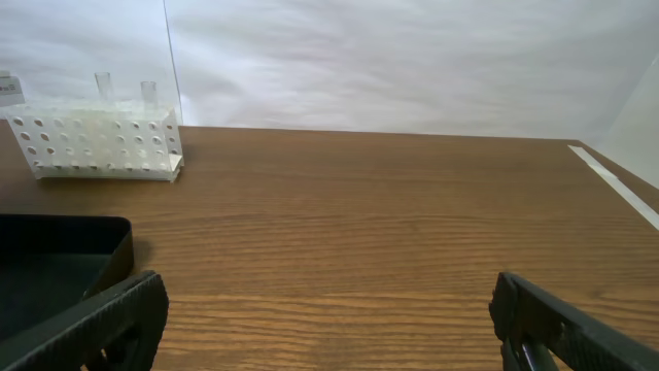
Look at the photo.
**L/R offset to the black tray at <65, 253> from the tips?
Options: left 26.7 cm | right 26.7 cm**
left 26.7 cm

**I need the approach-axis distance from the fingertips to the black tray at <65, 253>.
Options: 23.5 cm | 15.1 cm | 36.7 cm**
15.1 cm

